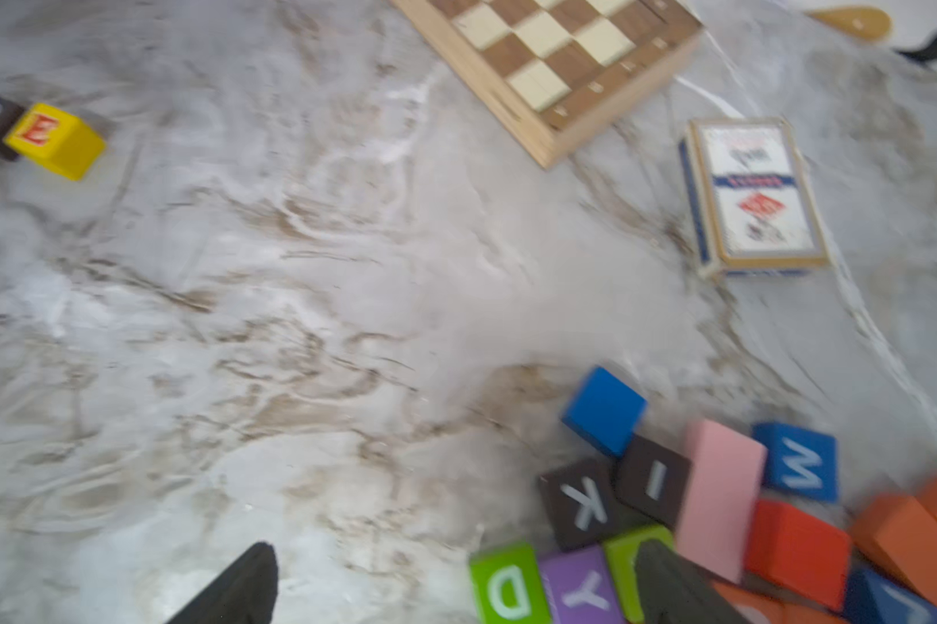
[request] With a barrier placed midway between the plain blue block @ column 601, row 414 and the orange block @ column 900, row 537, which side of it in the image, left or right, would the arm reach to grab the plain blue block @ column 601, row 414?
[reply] Left.
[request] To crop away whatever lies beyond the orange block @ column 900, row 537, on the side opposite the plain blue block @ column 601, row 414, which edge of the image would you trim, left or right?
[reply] Right.
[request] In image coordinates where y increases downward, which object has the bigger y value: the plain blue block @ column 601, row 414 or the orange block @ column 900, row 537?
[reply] The orange block.
